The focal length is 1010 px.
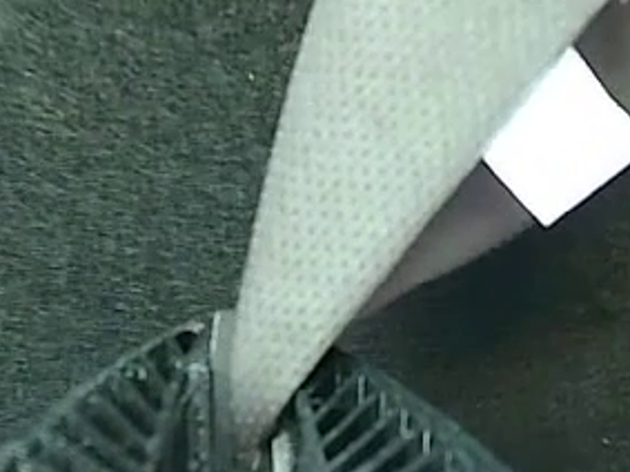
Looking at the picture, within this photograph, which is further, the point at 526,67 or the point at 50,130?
the point at 50,130

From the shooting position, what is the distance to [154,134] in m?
0.200

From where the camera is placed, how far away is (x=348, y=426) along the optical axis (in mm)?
111

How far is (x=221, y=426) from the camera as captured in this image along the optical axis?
0.130 metres

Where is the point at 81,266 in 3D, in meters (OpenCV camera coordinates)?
(-0.048, 0.006, 0.211)

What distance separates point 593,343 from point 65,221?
0.110 metres

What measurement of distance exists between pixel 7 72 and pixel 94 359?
6.3cm

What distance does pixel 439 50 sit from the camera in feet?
0.394

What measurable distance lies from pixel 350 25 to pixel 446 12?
1.2 cm

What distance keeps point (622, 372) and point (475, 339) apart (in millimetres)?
30

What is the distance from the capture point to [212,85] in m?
0.195

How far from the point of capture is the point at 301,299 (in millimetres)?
125

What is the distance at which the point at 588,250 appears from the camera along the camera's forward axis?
0.655 feet

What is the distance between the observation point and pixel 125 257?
0.209 metres

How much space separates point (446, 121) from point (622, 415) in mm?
114

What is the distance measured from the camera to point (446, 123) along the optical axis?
0.397ft

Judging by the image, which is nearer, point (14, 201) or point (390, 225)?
point (390, 225)

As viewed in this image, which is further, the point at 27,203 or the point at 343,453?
the point at 27,203

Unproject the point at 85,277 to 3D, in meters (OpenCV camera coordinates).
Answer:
(-0.047, 0.008, 0.211)

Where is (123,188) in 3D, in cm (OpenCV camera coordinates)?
(-3.8, -1.0, 20.4)

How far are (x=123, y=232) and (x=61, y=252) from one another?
14 millimetres
